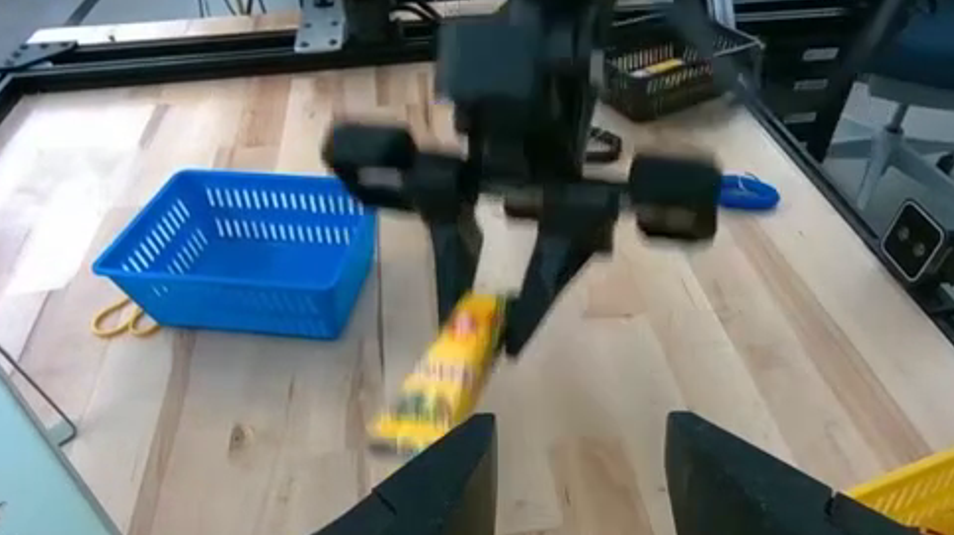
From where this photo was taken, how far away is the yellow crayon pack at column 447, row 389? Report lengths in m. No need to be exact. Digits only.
0.25
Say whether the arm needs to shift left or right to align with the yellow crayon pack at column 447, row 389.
left
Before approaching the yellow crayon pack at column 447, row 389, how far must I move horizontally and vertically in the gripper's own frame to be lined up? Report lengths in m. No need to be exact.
0.04 left, 0.06 down
